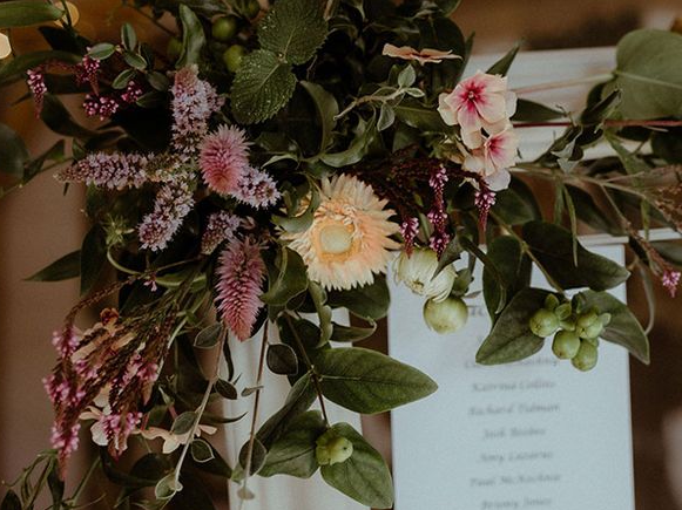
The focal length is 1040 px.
Edge to edge, how wide is the green leaf @ (370,380)? Give it in m.

0.031

Tell me: the green leaf @ (370,380) or the white card, which is nearer the camera?

green leaf

0.1 m: is the cream flower @ (346,236) wider than that? Yes or no?

no

In the real world, how long is the green leaf @ (370,380)? Give it in m.

0.061

how far away is the cream flower @ (346,236) from the green leaf @ (370,380)
Give it in m.

0.076

